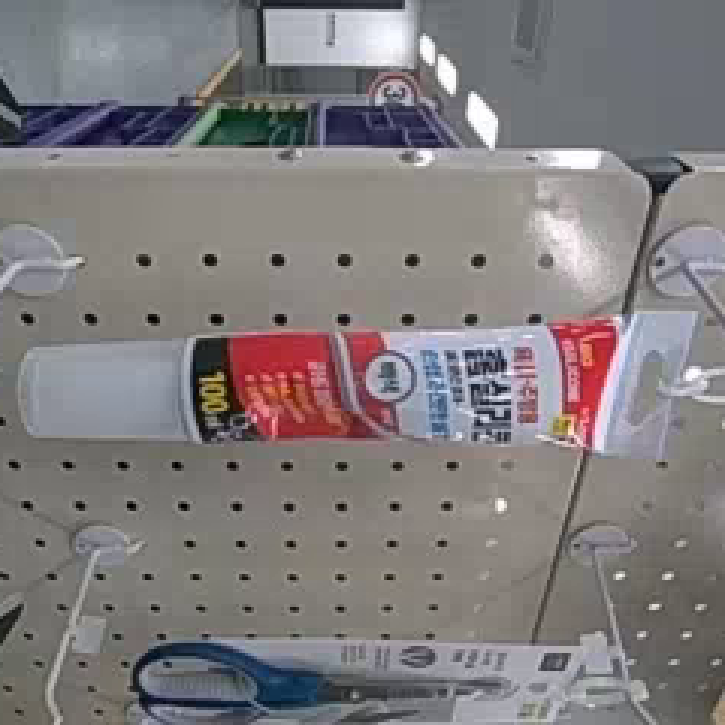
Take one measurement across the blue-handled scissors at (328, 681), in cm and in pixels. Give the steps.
Real size ≈ 17.0 cm
Edge pixels: (134, 681), (502, 681)
Apparent size = 502 - 134 = 368 px
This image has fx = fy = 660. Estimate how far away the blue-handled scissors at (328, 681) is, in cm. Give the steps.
Distance = focal length * real size / apparent size = 660 * 17.0 / 368 = 30.5 cm
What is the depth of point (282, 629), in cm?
41.8
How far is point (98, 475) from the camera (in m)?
0.348
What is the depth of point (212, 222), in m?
0.274
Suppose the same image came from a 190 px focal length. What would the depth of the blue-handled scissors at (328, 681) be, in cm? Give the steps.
Distance = focal length * real size / apparent size = 190 * 17.0 / 368 = 8.8 cm
